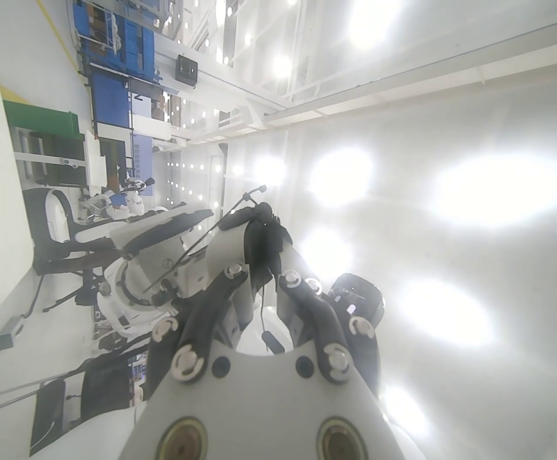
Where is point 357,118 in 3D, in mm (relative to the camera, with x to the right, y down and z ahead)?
(1202, -1464, 2595)

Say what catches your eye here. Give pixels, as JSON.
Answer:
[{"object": "zip tie", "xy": [221, 219]}]

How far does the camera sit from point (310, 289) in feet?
0.303

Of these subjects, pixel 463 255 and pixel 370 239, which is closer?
pixel 463 255

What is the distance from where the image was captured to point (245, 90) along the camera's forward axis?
3.343m

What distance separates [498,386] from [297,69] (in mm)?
4640

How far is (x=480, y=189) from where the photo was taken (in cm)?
155.4

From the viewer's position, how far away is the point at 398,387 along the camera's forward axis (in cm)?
234.1

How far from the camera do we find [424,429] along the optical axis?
2063 mm

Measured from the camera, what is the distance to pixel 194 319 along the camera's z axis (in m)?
0.076

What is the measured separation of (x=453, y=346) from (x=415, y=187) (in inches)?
63.61

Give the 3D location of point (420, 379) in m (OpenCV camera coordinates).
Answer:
(1.701, 1.683, 2.171)

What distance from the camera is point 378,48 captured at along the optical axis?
226.0cm

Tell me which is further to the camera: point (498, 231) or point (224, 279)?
point (498, 231)

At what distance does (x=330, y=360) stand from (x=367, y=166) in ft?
9.211

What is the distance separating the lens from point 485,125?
1705 mm

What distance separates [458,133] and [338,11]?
242.2 centimetres

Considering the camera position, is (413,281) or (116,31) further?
(116,31)
